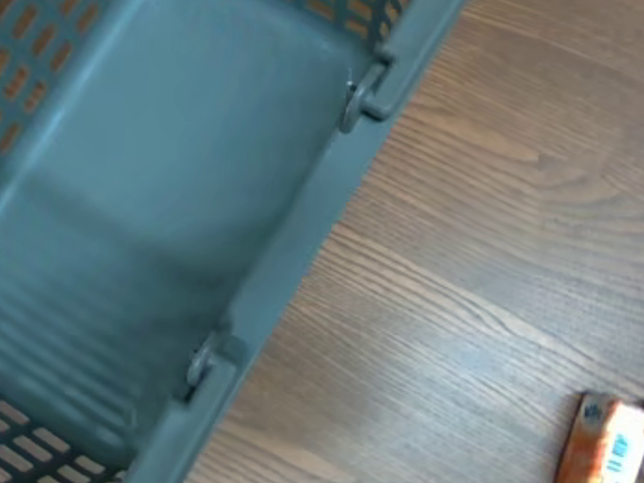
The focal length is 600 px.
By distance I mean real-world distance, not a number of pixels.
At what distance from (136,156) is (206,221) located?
7.7 cm

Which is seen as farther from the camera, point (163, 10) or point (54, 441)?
point (163, 10)

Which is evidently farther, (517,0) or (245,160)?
(517,0)

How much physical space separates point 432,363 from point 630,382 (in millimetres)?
143

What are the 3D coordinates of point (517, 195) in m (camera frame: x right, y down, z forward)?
(0.149, -0.035, 0.467)

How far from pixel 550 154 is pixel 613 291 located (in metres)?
0.114

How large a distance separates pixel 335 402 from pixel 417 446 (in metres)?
0.067

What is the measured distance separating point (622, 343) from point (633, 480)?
0.410m

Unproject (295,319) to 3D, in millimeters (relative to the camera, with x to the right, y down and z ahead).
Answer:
(-21, 59, 456)

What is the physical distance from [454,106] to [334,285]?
0.562ft

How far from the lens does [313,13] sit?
0.465m

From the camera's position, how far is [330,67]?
47.0 cm

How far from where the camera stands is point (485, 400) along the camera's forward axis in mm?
441

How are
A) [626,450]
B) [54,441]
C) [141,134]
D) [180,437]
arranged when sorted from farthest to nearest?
[141,134] > [54,441] > [180,437] > [626,450]

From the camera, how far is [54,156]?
467mm

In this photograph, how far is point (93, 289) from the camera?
0.451m

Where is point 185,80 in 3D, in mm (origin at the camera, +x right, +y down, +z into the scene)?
(-108, -127, 474)

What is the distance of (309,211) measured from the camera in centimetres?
19.4

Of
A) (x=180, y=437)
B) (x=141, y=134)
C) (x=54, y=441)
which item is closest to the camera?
(x=180, y=437)

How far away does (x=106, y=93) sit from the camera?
0.474 meters

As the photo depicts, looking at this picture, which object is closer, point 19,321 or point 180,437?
point 180,437

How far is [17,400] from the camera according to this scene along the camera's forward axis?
1.425 ft

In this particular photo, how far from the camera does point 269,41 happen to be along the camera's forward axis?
475 mm
